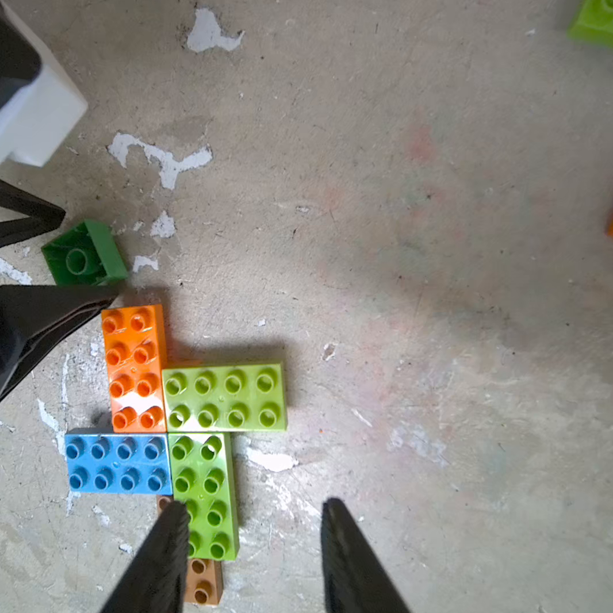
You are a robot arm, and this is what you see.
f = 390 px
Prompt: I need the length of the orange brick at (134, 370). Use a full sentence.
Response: From one end to the other, the orange brick at (134, 370) is roughly 2.4 inches.

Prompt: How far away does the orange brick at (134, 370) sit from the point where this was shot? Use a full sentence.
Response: The camera is separated from the orange brick at (134, 370) by 8.2 inches.

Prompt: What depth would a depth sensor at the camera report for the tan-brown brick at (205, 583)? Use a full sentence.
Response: The tan-brown brick at (205, 583) appears at a camera distance of 8.5 inches.

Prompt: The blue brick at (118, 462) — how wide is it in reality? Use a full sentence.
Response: The blue brick at (118, 462) is approximately 1.3 inches in width.

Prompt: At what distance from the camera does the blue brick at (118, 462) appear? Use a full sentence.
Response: The blue brick at (118, 462) sits 8.5 inches from the camera.

